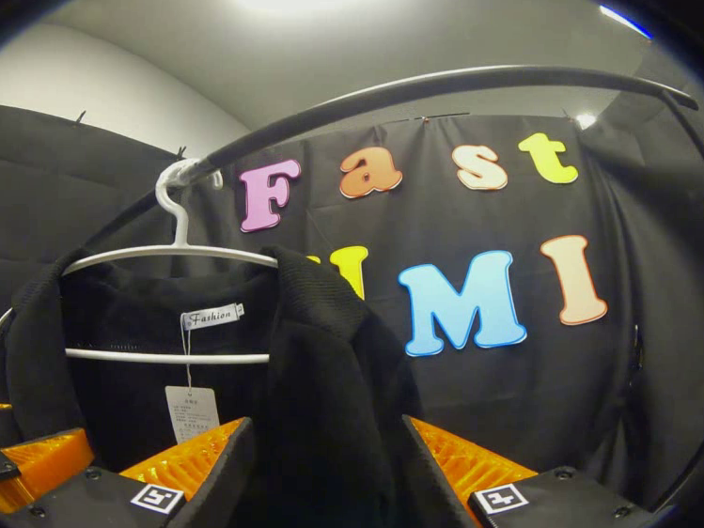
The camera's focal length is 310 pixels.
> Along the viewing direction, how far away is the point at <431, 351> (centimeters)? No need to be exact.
81 centimeters
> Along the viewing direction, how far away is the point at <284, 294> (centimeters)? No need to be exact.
23 centimeters
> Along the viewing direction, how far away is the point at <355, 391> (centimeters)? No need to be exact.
20 centimeters
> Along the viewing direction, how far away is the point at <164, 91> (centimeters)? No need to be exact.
176 centimeters
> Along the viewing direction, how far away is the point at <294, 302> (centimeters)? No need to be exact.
23 centimeters
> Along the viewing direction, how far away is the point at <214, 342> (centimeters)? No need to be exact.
22 centimeters
